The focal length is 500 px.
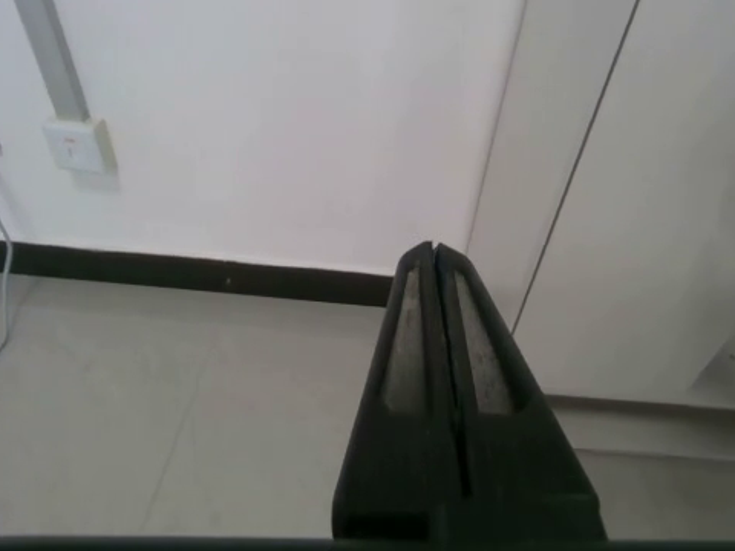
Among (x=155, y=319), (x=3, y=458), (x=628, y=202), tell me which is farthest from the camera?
(x=155, y=319)

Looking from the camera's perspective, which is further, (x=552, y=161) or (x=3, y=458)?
(x=3, y=458)

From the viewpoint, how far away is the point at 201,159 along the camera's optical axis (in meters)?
0.634

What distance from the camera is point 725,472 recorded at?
24.84 inches

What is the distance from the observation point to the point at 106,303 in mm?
730

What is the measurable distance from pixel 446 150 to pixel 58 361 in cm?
56.9

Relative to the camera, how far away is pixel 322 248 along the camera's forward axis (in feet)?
2.323

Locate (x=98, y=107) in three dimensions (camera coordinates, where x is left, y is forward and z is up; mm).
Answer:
(315, 599, 197)

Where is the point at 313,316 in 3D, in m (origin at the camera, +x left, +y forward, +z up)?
(0.079, 0.738, -0.060)

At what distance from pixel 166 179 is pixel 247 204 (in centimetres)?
10.5

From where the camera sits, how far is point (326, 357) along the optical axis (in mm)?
693

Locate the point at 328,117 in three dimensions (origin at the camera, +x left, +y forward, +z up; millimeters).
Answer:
(46, 597, 189)

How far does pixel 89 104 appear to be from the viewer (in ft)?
1.957

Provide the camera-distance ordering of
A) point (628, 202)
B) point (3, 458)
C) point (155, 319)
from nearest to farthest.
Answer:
point (628, 202)
point (3, 458)
point (155, 319)

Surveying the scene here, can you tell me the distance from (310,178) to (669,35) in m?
0.432

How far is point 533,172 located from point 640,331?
0.653ft

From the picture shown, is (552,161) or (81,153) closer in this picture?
(552,161)

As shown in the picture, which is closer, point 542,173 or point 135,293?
point 542,173

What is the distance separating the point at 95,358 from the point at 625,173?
25.90 inches

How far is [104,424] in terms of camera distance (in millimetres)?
606

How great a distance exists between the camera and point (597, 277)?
1.421 feet

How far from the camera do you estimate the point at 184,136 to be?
2.024 feet

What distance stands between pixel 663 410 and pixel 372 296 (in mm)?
443
